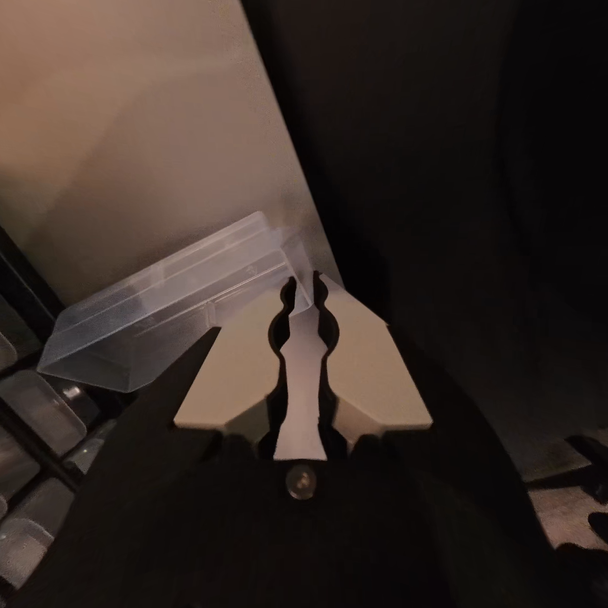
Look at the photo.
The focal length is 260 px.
Please tell me the depth of pixel (533, 161) as seen from the camera. Use metres. -> ~0.158 m
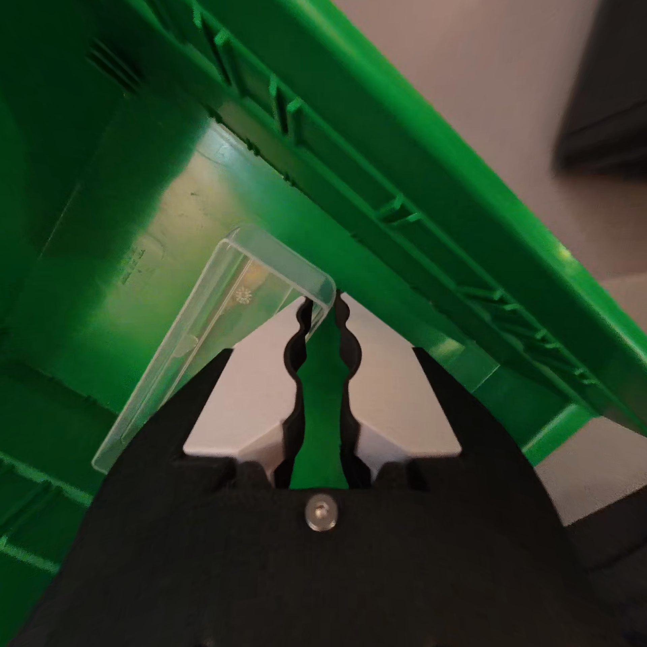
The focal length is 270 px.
Please tell me the depth of pixel (531, 302) as seen from the camera. Use metres. -> ~0.085 m
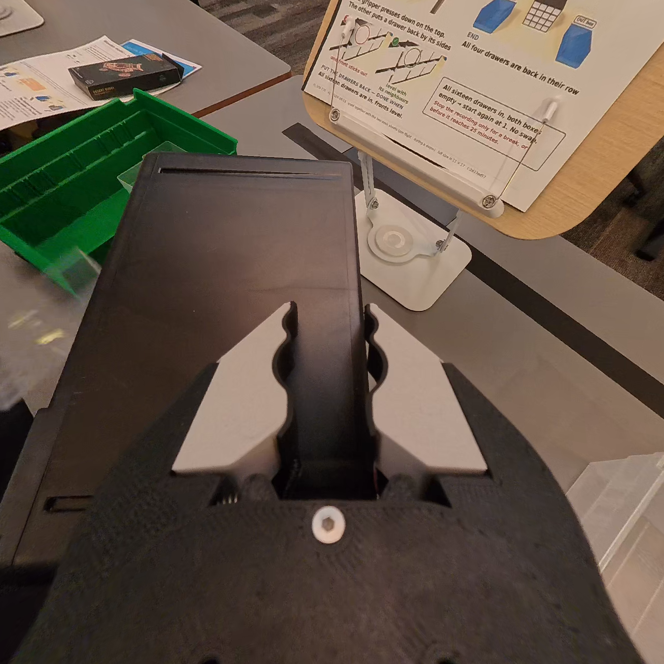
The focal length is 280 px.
Please tell me the depth of pixel (579, 154) as seen from the camera. Use metres. -> ~0.243 m
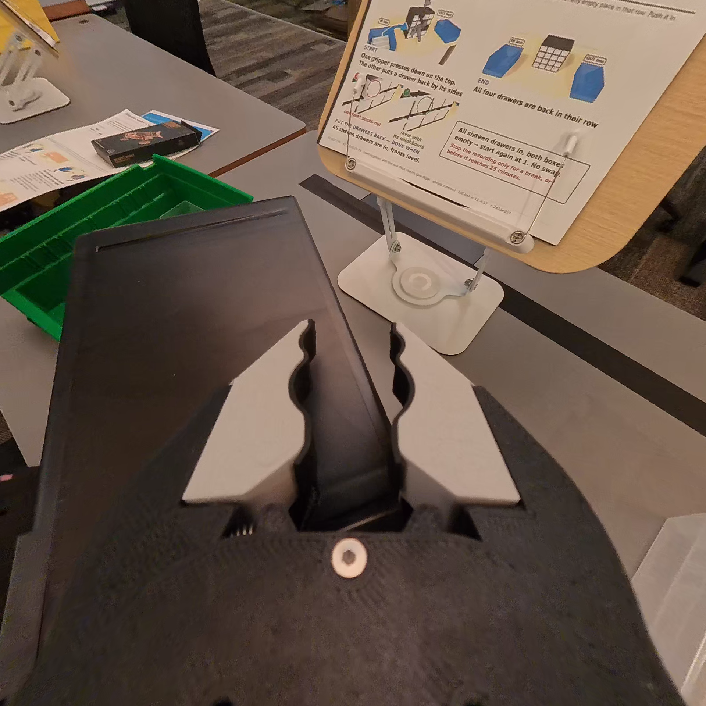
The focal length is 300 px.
Please tell me the depth of pixel (293, 348) as seen from the camera. Use metres. -> ~0.110 m
